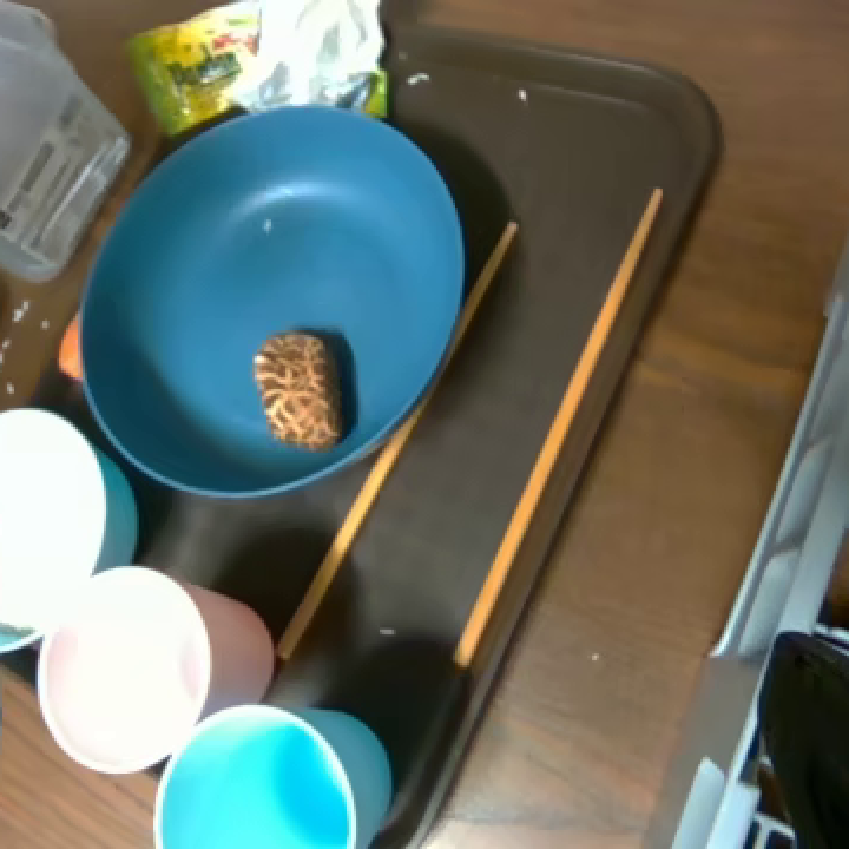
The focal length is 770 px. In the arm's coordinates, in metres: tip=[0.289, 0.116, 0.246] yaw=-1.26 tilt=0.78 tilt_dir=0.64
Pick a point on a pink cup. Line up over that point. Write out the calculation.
Pink cup: at (156, 656)
Spot straight below the gripper: (558, 673)
Error right in the picture ≈ -0.147 m
Error up in the picture ≈ 0.005 m
Picture right, in the arm's axes = (cos(yaw), sin(yaw)) = (cos(-1.26), sin(-1.26)) = (0.306, -0.952)
Picture up, in the arm's axes = (-sin(yaw), cos(yaw)) = (0.952, 0.306)
Move = error right × picture right + error up × picture up = -0.147 × (0.306, -0.952) + 0.005 × (0.952, 0.306) = (-0.040, 0.141) m
Goal = tip + move = (0.289, 0.116) + (-0.040, 0.141) = (0.249, 0.257) m
Distance to move = √((-0.040)² + 0.141²) = 0.147 m
Lined up before moving (within 0.02 m)? 0.147 ≥ 0.02, so no
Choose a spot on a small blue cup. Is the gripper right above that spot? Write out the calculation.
Small blue cup: at (277, 777)
Spot straight below the gripper: (558, 673)
Error right in the picture ≈ -0.108 m
Error up in the picture ≈ -0.040 m
Picture right, in the arm's axes = (cos(yaw), sin(yaw)) = (cos(-1.26), sin(-1.26)) = (0.306, -0.952)
Picture up, in the arm's axes = (-sin(yaw), cos(yaw)) = (0.952, 0.306)
Move = error right × picture right + error up × picture up = -0.108 × (0.306, -0.952) + (-0.040) × (0.952, 0.306) = (-0.071, 0.091) m
Goal = tip + move = (0.289, 0.116) + (-0.071, 0.091) = (0.218, 0.207) m
Distance to move = √((-0.071)² + 0.091²) = 0.115 m
Lined up (within 0.02 m)? 0.115 ≥ 0.02, so no
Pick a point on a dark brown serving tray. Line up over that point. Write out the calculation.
Dark brown serving tray: at (555, 130)
Spot straight below the gripper: (558, 673)
Error right in the picture ≈ 0.015 m
Error up in the picture ≈ 0.266 m
Picture right, in the arm's axes = (cos(yaw), sin(yaw)) = (cos(-1.26), sin(-1.26)) = (0.306, -0.952)
Picture up, in the arm's axes = (-sin(yaw), cos(yaw)) = (0.952, 0.306)
Move = error right × picture right + error up × picture up = 0.015 × (0.306, -0.952) + 0.266 × (0.952, 0.306) = (0.258, 0.067) m
Goal = tip + move = (0.289, 0.116) + (0.258, 0.067) = (0.547, 0.183) m
Distance to move = √(0.258² + 0.067²) = 0.267 m
Lined up before moving (within 0.02 m)? 0.267 ≥ 0.02, so no
